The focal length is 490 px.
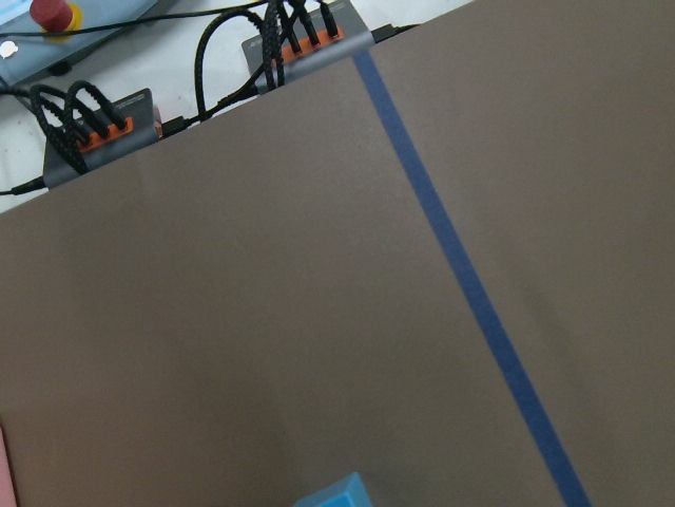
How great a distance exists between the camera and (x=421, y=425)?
8.87 inches

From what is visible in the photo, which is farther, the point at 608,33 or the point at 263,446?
the point at 608,33

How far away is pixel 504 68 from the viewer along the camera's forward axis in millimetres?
261

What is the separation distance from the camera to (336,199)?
0.256m

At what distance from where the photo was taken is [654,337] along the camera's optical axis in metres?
0.222

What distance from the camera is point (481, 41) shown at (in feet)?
0.874

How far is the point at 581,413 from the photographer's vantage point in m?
0.218

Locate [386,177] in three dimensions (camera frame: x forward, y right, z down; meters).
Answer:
(0.255, 0.025, -0.039)

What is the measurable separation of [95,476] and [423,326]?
0.176m

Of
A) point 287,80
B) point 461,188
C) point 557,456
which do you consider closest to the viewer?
point 557,456

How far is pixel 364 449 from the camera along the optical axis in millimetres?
226

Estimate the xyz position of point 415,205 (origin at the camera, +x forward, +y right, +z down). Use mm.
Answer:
(250, 39, -24)

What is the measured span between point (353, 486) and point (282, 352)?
7.0cm

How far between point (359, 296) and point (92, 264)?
0.481 ft

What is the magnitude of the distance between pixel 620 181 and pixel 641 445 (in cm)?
12.3

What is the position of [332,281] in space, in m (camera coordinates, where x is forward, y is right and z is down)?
(0.246, -0.003, 0.015)

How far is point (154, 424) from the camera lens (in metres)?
0.240

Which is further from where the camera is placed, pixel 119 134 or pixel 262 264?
pixel 119 134

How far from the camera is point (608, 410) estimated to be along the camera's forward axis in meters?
0.217

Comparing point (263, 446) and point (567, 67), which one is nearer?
point (263, 446)

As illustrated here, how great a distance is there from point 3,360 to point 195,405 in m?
0.110

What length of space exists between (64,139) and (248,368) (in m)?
0.194

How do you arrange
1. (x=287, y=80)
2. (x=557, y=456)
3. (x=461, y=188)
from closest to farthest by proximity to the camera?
(x=557, y=456) → (x=461, y=188) → (x=287, y=80)
